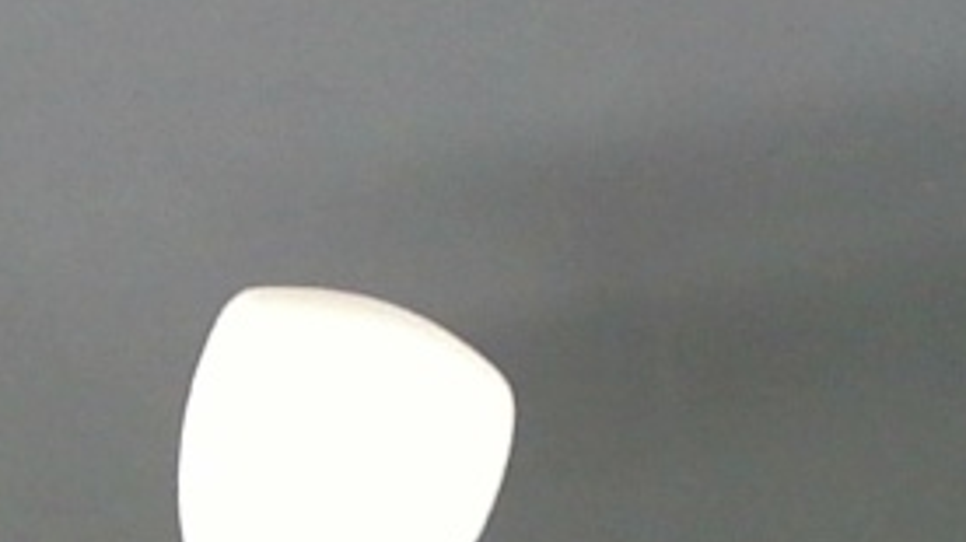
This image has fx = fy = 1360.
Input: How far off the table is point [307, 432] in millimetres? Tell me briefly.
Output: Its height is 358 millimeters.
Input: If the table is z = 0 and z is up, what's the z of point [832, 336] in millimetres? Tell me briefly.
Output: Its height is 0 millimeters.
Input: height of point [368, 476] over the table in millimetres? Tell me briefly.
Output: It's 364 millimeters up.
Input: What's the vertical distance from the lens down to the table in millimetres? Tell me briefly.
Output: It's 500 millimeters up.
